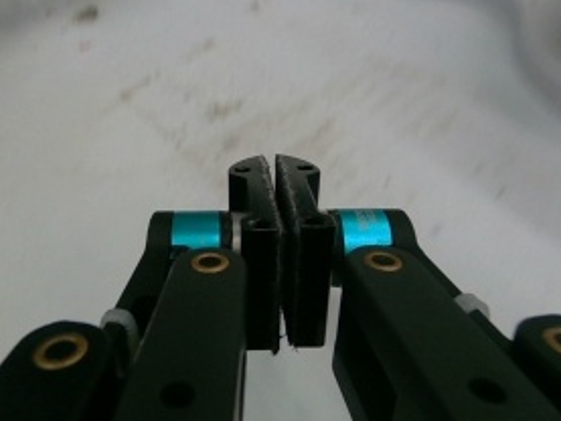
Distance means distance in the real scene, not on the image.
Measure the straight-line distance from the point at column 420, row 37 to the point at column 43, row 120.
24.3 centimeters
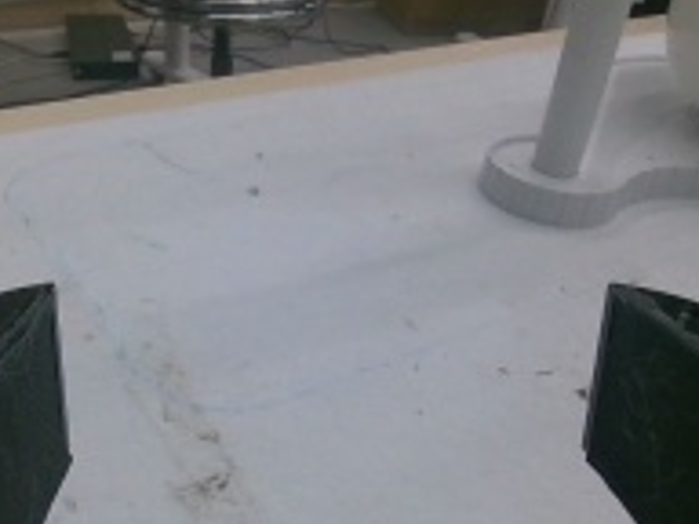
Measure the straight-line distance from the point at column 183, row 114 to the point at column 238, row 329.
17.4 centimeters
